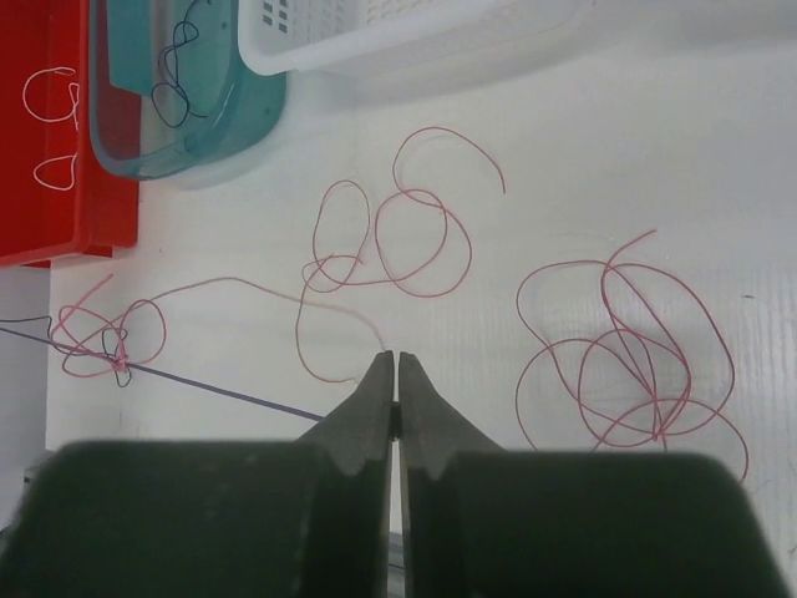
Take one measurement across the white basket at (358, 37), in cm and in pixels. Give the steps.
Real size ~ 21.1 cm
Edges: (239, 37), (514, 37)
Size in the image = 514 - 239 = 275 px
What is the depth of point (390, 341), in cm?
41.8
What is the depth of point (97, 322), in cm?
65.4
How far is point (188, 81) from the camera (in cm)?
58.5
